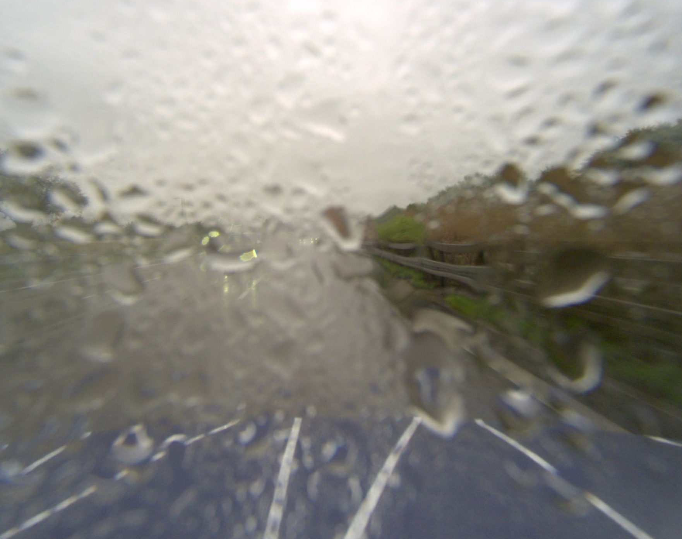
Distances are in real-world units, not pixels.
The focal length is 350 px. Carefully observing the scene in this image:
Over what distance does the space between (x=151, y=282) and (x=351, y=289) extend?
811cm

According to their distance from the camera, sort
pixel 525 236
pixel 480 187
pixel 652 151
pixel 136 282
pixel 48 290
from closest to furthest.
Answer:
pixel 525 236
pixel 48 290
pixel 136 282
pixel 652 151
pixel 480 187

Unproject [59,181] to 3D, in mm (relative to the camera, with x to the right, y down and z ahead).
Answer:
(-40540, -12625, 45223)

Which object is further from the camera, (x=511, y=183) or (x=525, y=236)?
(x=511, y=183)

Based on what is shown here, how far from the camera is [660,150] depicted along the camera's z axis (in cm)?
3325

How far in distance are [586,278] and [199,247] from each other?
5492cm

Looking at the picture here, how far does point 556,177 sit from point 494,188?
10267 millimetres

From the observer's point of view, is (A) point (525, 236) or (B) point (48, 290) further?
(B) point (48, 290)

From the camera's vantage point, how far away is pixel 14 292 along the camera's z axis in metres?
11.2

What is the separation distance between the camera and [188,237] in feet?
184

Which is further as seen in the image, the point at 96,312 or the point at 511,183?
the point at 511,183

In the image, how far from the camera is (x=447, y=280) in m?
8.15

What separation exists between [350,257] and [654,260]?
663 inches

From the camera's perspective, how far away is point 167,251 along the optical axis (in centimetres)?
3989

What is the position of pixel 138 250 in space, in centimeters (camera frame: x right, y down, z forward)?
(-2065, -194, 3351)

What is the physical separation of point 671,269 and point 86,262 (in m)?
29.4

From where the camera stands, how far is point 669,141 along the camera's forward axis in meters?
32.4

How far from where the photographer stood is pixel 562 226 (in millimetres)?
6069

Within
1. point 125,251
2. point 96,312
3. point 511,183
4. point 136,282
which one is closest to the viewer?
point 96,312

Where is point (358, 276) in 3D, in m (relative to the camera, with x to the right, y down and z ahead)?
(0.61, 0.23, 14.38)

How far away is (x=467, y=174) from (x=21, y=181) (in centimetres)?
7294

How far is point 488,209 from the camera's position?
30.1 ft

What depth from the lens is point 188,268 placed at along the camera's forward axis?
19.2 m
